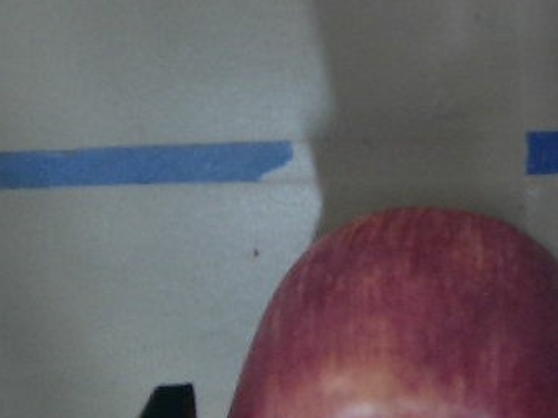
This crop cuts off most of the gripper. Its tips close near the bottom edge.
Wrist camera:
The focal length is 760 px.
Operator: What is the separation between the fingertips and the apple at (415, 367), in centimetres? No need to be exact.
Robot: That's about 4 centimetres.
